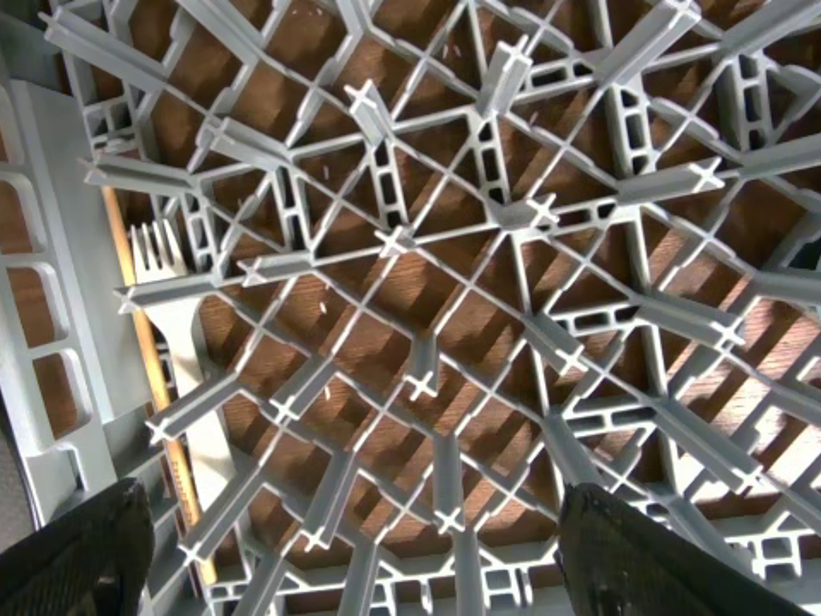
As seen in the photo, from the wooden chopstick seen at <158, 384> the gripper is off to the right.
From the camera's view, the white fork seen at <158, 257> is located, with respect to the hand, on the left.
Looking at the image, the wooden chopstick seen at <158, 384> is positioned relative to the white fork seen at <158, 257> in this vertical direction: down.
